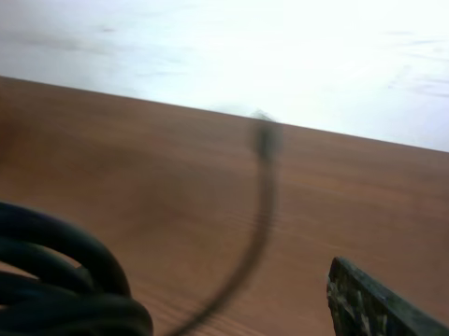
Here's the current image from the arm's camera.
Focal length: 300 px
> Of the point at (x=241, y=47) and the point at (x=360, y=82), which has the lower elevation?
point at (x=360, y=82)
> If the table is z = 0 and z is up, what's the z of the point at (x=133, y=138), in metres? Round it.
0.00
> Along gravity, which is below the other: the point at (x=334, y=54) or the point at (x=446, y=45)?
point at (x=334, y=54)
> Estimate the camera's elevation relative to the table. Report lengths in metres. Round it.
0.43
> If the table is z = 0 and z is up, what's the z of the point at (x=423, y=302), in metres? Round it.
0.00
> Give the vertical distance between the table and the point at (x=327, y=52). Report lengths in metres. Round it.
0.16
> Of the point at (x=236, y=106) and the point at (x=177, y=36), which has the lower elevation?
point at (x=236, y=106)
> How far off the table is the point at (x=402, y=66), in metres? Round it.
0.15
